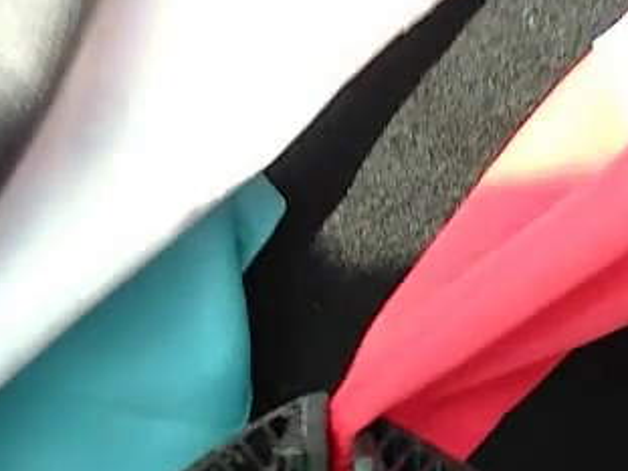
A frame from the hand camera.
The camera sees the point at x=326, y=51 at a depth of 19.7 centimeters.
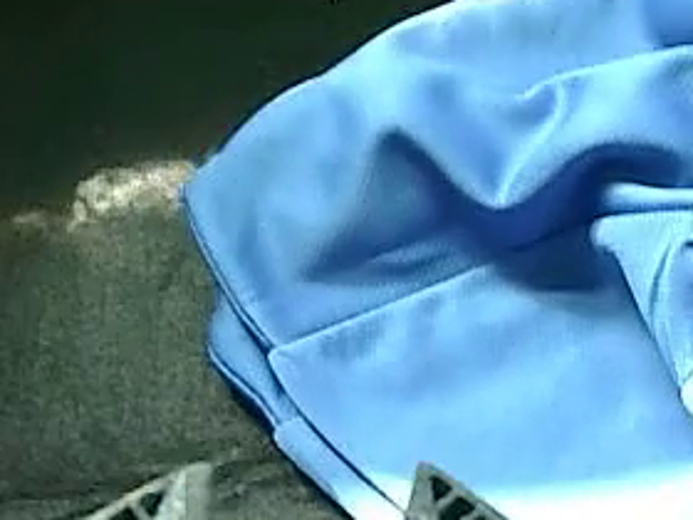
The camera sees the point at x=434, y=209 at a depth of 28.0 centimeters.
